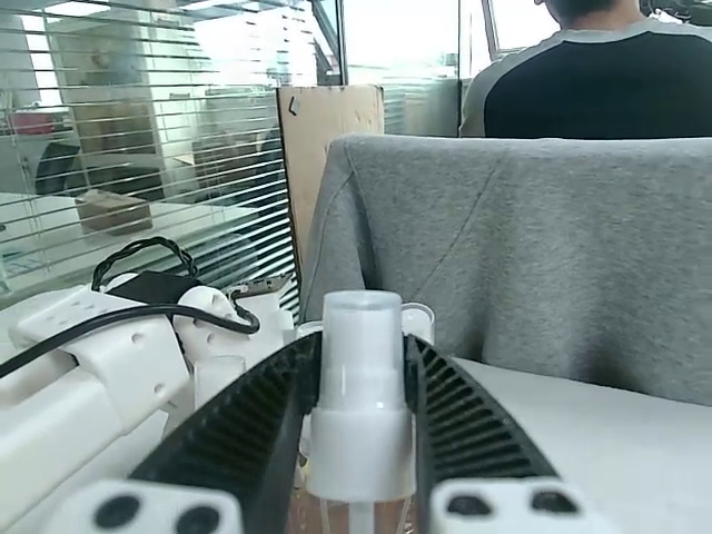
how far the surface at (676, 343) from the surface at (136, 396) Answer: 0.373m
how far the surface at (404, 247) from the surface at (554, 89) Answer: 0.267m
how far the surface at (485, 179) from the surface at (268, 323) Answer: 0.211m
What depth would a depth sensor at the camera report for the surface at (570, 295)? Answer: 0.391m
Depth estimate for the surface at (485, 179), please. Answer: 0.390m
